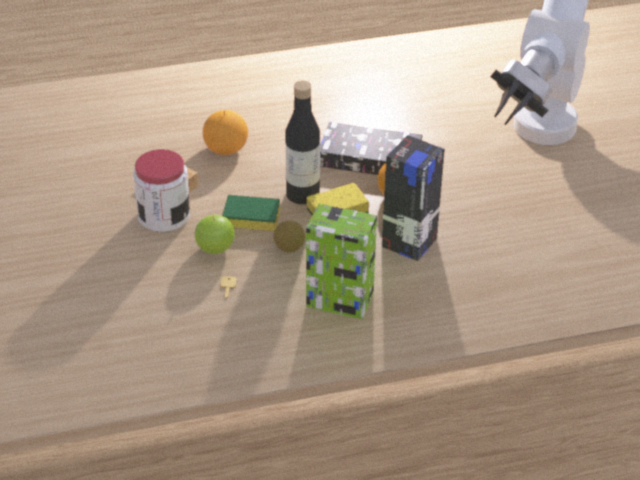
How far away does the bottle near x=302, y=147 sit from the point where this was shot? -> 2.22 metres
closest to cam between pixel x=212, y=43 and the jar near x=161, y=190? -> the jar near x=161, y=190
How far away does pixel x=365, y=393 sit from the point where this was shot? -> 3.01 metres
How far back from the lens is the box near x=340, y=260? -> 2.02 metres
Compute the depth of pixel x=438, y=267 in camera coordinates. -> 2.18 metres
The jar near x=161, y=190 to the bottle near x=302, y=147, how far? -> 0.25 metres
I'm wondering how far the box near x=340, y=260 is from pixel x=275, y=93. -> 0.64 metres
